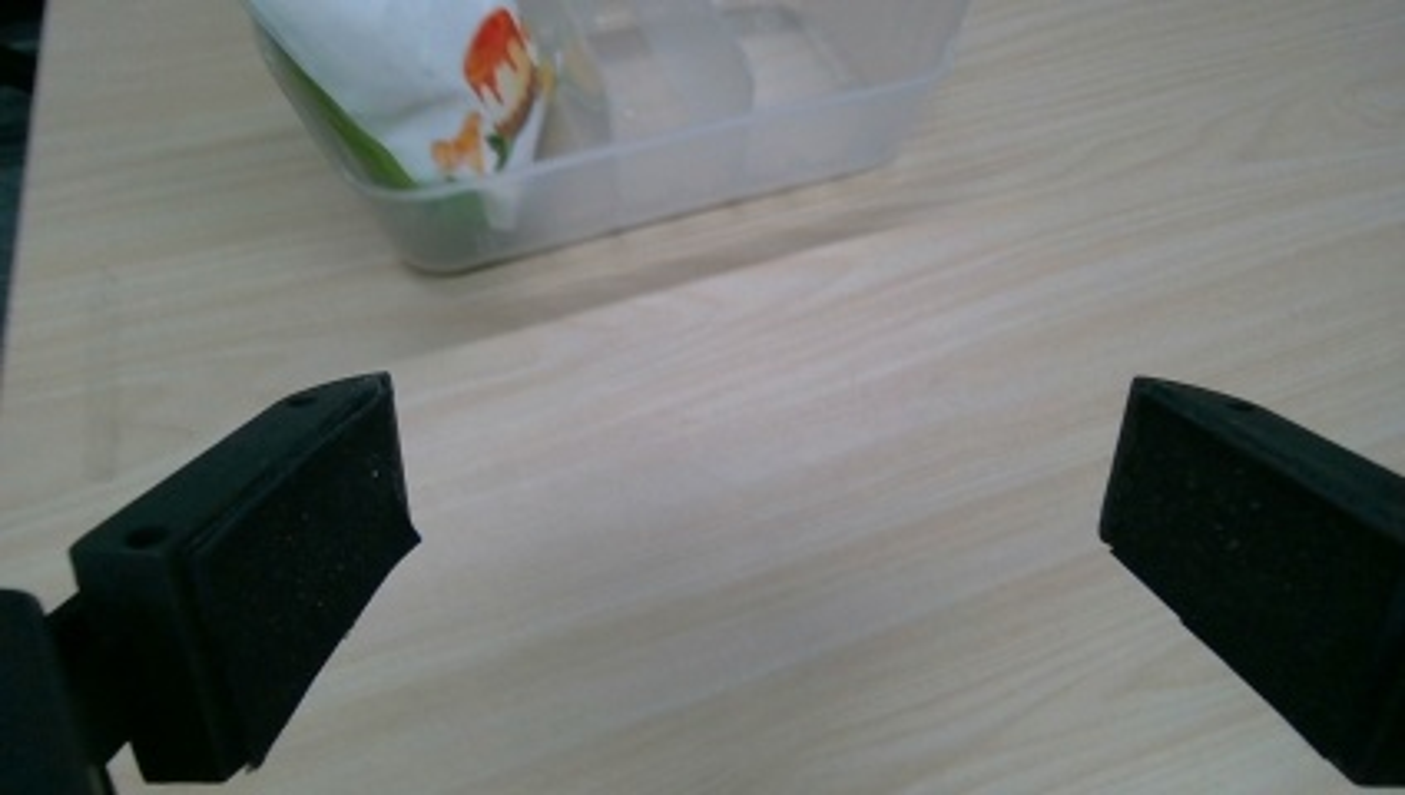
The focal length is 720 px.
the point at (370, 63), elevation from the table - 3.3 in
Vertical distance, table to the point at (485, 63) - 2.6 in
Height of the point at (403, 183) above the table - 1.9 in
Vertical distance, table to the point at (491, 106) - 2.3 in
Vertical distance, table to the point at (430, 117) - 2.5 in
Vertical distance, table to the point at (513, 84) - 2.1 in
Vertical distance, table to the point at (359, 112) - 2.9 in
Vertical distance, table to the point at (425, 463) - 0.0 in
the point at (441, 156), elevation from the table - 2.1 in
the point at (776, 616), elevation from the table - 0.0 in
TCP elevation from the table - 4.7 in
